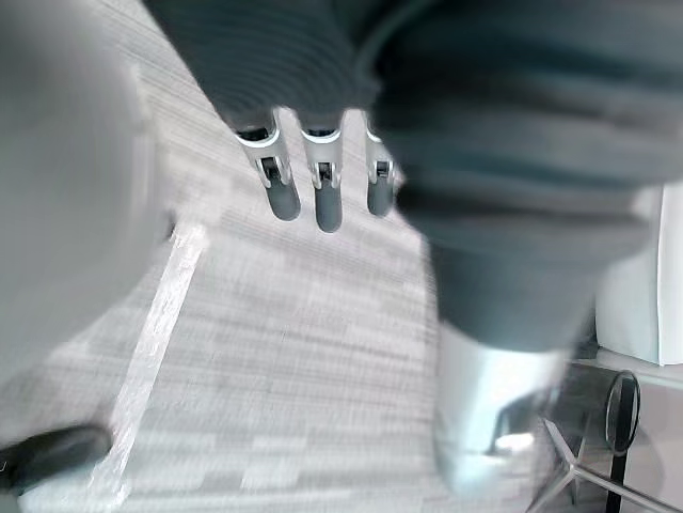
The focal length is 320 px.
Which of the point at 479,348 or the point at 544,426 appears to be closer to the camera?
the point at 479,348

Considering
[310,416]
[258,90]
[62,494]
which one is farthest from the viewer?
[310,416]

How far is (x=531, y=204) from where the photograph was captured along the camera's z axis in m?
0.052

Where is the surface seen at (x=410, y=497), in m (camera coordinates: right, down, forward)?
(0.143, 0.554, 0.767)

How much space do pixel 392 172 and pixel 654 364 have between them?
1069 millimetres

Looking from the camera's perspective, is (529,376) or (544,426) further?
(544,426)

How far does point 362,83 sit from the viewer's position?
6.4cm

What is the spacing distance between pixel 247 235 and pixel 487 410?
54.8cm

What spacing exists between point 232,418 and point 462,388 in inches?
22.72

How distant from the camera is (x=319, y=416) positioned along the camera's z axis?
63.5 cm

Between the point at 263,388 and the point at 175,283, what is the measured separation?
0.236 meters

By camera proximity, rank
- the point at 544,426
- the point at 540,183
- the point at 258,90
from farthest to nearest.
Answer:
the point at 544,426 > the point at 258,90 > the point at 540,183

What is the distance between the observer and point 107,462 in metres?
0.465

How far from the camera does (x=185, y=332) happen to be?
517mm

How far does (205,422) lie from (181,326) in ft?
0.538

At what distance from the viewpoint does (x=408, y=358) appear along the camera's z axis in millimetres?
760

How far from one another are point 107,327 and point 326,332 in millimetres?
355

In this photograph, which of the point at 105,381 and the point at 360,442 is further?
the point at 360,442

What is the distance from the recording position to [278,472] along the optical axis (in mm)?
589

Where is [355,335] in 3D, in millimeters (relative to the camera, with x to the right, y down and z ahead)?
(11, 149, 683)

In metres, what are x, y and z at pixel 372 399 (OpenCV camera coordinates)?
(0.049, 0.294, 0.704)

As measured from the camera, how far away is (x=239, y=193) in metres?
0.563

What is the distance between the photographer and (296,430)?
1.994 ft
